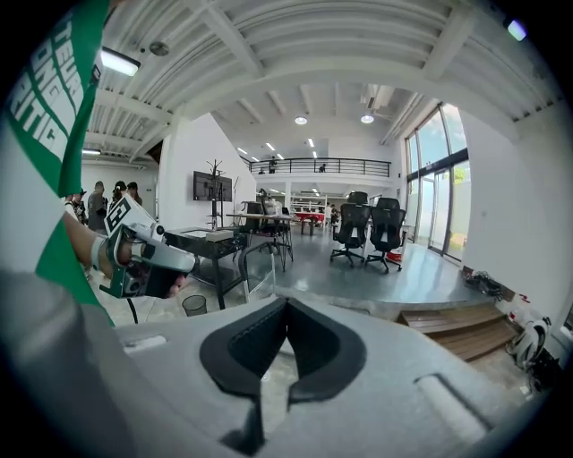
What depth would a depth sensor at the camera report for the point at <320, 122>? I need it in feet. 18.5 ft.
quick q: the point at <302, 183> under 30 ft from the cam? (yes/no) Yes.
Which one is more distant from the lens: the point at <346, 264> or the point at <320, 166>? The point at <320, 166>.
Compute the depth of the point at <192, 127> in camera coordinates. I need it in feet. 7.5 ft.
